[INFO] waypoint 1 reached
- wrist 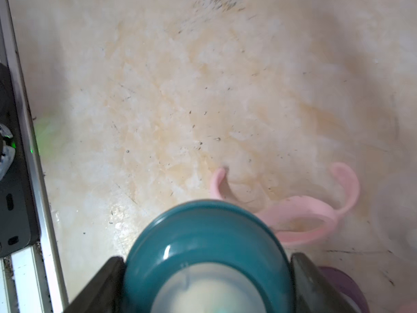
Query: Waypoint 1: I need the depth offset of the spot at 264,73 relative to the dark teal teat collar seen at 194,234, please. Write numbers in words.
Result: Eighteen centimetres
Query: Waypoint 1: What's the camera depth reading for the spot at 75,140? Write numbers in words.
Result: Twenty-five centimetres
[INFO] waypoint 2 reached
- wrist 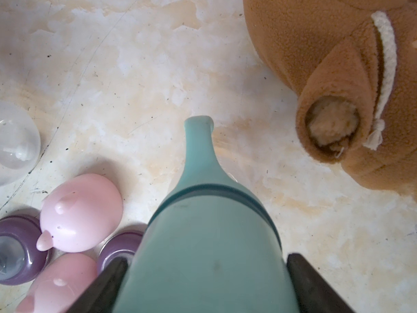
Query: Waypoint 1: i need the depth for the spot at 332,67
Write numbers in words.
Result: Twenty-six centimetres
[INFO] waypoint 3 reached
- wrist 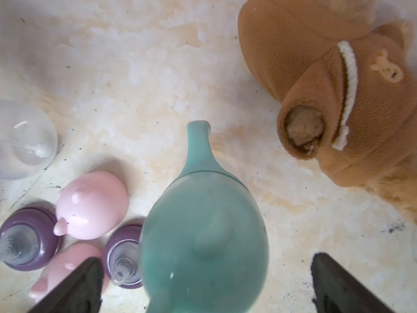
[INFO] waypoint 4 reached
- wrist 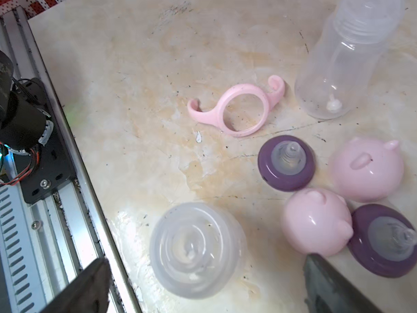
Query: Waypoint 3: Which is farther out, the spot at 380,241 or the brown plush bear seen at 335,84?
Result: The spot at 380,241
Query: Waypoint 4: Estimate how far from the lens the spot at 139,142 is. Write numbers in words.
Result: Thirty-three centimetres
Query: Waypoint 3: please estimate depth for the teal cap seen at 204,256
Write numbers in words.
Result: Ten centimetres
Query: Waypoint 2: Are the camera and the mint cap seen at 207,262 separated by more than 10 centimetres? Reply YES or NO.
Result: NO
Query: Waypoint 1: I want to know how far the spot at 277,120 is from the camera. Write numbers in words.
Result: Twenty-five centimetres
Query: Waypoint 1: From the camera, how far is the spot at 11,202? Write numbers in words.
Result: Twenty-three centimetres
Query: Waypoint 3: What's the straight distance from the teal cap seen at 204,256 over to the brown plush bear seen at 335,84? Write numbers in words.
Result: Sixteen centimetres
